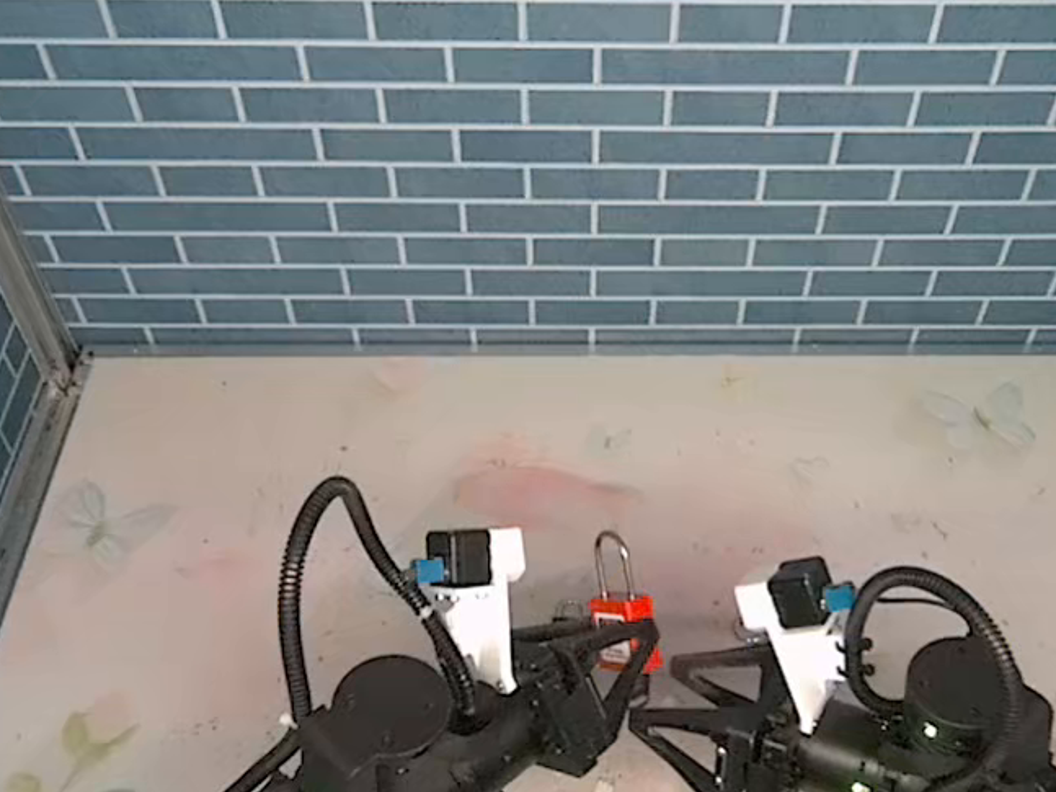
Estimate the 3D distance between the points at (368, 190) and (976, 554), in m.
0.653
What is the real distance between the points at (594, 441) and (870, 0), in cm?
46.0
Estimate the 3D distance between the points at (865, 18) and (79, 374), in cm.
83.9
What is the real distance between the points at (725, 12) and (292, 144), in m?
0.400
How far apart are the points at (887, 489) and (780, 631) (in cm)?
50.5
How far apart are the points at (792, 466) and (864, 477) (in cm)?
6.9
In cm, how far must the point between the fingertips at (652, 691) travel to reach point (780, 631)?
11.2
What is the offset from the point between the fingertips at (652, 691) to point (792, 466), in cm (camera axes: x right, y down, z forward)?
15.5, -13.8, 39.6
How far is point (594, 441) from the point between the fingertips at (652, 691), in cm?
45.4
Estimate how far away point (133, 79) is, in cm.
103.0
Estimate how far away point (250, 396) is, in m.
1.216
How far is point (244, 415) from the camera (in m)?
1.195
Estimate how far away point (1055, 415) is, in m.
1.214
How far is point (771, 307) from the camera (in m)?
1.236
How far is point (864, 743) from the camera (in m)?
0.672
